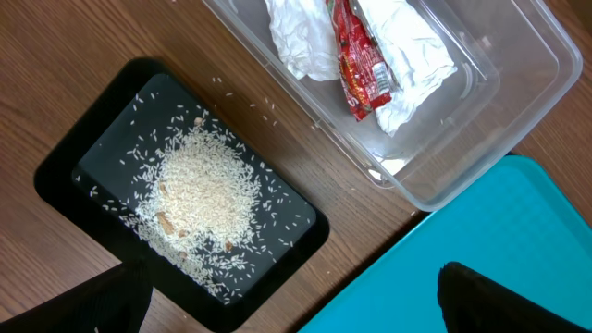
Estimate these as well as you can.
The gap between the jaw tips and the black tray at (80, 166) is about 349 mm.
To point right at the red wrapper, I need to shift 74 mm right and 15 mm up.
Counting only the direction the gripper points, the teal tray at (511, 229) is ahead of the jaw tips by 239 mm.
With respect to the fingers, the teal tray at (511, 229) is located on the right.
Counting only the direction the gripper points, the red wrapper is ahead of the jaw tips by 255 mm.
